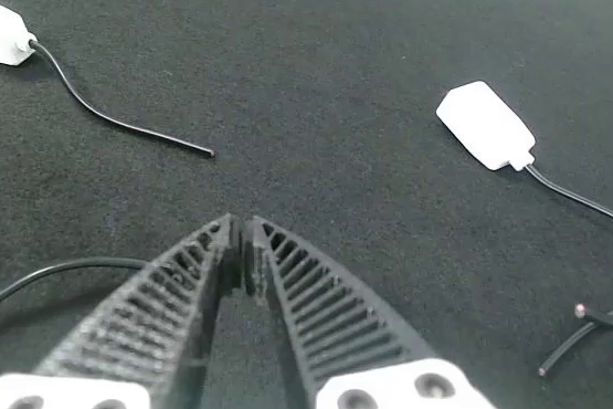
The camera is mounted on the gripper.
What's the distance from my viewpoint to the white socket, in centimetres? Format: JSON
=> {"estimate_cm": 27.2}
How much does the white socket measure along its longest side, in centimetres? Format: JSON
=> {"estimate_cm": 5.6}
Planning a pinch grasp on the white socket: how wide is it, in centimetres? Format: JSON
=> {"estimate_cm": 3.4}
